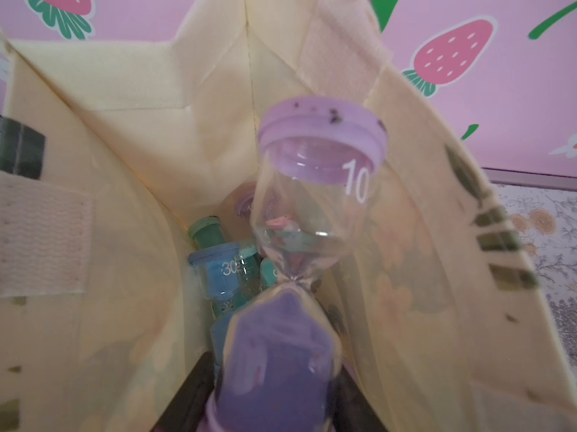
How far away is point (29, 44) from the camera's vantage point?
7.9cm

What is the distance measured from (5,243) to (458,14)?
13.60 inches

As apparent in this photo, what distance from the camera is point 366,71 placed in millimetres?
96

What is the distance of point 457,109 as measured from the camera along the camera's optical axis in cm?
32.5

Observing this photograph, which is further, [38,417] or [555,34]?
[555,34]

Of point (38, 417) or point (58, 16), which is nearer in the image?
point (38, 417)

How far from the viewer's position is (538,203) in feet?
1.296

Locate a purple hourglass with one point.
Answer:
(308, 243)

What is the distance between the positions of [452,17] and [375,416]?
30.7 cm

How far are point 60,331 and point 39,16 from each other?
33.9cm

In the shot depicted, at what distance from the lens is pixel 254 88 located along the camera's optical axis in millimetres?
155

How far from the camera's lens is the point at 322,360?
0.071m

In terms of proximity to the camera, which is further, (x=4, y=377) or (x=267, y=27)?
(x=267, y=27)

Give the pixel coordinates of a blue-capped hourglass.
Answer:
(222, 269)

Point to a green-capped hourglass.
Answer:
(207, 232)

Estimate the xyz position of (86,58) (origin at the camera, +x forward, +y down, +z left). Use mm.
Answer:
(87, -56, 76)

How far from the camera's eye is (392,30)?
0.247 m

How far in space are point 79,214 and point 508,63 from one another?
0.394 m

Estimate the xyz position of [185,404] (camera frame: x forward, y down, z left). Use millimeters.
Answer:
(64, 49, 29)

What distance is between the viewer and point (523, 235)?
0.375 meters
